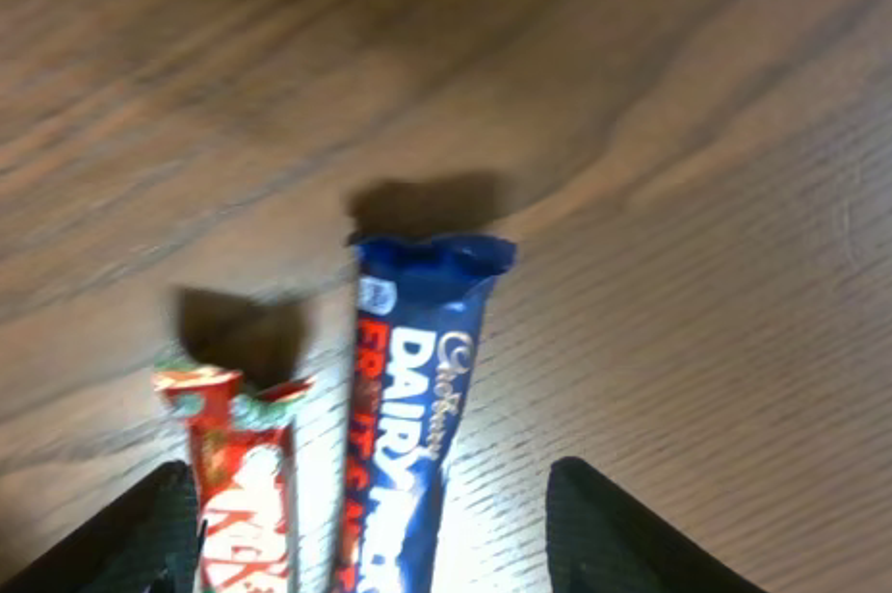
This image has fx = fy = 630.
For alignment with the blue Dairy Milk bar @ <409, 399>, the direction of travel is right.
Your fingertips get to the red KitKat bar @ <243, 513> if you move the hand 0.031 m left, 0.048 m down and 0.047 m forward.
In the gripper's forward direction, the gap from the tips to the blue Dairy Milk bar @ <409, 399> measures 0.052 m.
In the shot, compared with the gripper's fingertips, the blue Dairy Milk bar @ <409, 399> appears higher.
